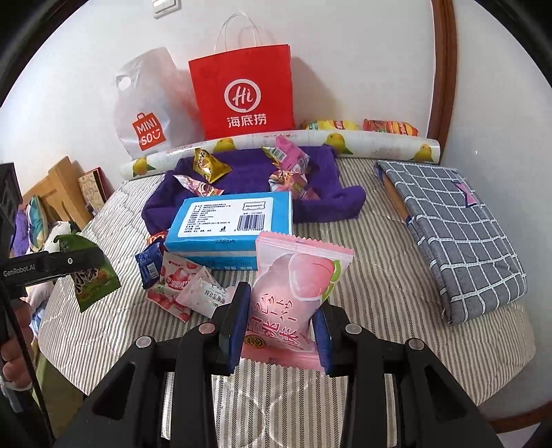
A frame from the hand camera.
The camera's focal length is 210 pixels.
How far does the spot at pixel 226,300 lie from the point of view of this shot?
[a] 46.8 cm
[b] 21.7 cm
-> b
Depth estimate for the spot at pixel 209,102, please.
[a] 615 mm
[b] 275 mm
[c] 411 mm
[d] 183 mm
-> c
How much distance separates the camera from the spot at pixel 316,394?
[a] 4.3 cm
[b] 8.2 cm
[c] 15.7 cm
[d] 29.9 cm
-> c
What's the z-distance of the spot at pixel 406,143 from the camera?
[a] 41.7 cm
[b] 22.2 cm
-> a
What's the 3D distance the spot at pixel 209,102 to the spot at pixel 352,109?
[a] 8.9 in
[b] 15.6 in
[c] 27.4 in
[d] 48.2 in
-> b
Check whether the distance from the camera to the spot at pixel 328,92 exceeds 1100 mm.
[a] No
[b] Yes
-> a
